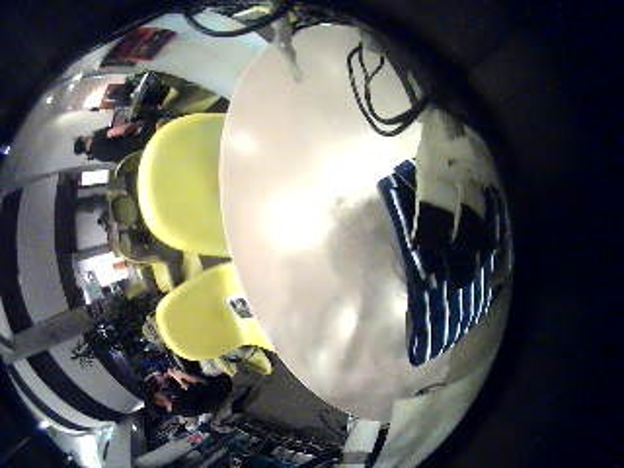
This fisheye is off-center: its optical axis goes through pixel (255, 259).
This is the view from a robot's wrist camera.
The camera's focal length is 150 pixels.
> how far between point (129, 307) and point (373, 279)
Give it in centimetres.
414.5 cm.
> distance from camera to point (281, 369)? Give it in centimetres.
131.4 cm.
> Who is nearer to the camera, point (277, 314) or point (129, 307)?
Point (277, 314).
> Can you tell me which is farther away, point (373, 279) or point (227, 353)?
Point (227, 353).
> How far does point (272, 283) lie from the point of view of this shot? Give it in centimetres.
21.3 cm.
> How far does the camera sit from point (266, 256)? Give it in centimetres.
20.8 cm.
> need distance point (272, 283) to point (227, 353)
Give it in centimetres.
126.1 cm.
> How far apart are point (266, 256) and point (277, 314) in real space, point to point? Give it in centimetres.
9.5 cm.
